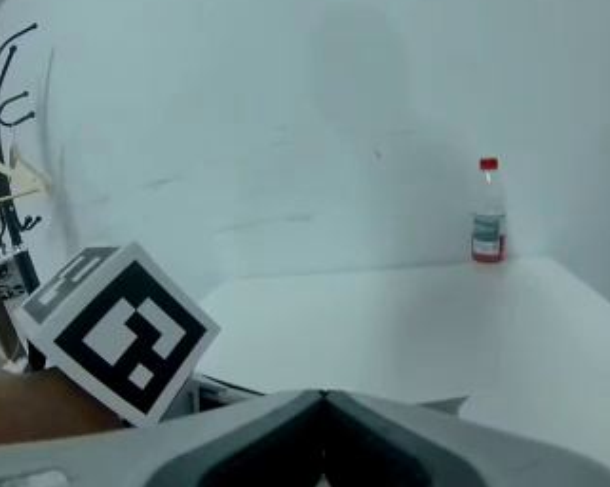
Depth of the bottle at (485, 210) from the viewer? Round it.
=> Close to 45 centimetres.
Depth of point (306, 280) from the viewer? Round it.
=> Close to 65 centimetres.
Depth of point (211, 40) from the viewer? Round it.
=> Close to 60 centimetres.
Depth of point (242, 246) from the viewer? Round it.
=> Close to 72 centimetres.
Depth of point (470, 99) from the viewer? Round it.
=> Close to 49 centimetres.
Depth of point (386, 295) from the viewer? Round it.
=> Close to 51 centimetres.
